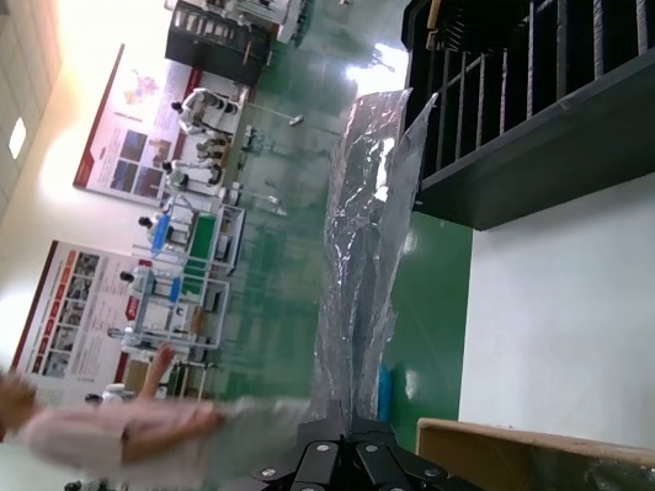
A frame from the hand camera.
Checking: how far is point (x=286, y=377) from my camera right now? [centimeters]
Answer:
384.7 cm.
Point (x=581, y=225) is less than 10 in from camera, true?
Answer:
No.
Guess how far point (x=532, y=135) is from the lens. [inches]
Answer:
17.0 in.
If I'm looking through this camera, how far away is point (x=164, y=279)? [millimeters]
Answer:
6851 mm.
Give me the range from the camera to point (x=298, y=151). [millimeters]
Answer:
5135 mm.
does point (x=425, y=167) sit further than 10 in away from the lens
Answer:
Yes.
